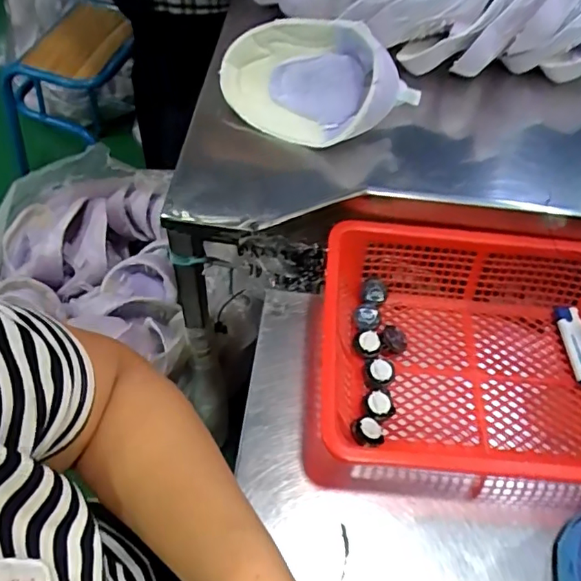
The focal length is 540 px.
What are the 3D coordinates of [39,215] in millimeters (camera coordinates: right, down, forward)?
(-485, -146, 1046)

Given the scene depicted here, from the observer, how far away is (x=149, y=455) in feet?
1.055

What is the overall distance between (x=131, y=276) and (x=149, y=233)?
139mm

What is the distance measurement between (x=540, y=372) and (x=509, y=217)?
0.153 metres

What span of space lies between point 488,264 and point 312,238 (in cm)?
17.8

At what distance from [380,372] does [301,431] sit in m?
0.090

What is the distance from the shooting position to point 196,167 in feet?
2.180

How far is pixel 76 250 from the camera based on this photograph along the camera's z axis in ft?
3.240

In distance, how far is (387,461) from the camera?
1.288 ft

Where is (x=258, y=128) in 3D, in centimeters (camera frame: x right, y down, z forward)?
(-3.9, -19.7, 65.8)

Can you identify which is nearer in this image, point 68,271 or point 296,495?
point 296,495

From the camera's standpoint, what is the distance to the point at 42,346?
28.8 cm

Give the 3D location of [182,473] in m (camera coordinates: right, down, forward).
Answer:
(-0.064, 0.108, 0.320)

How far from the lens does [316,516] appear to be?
436 mm

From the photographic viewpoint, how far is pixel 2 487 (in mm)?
222

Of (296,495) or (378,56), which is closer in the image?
(296,495)

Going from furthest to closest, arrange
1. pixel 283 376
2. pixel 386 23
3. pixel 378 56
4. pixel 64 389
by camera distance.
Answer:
1. pixel 386 23
2. pixel 378 56
3. pixel 283 376
4. pixel 64 389

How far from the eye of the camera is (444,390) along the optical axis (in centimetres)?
50.7

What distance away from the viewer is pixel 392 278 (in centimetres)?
54.9

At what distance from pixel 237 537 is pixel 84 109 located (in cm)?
161.4

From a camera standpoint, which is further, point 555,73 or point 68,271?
point 68,271

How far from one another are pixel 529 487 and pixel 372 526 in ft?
0.495

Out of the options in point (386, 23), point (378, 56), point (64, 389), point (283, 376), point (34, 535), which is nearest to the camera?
point (34, 535)
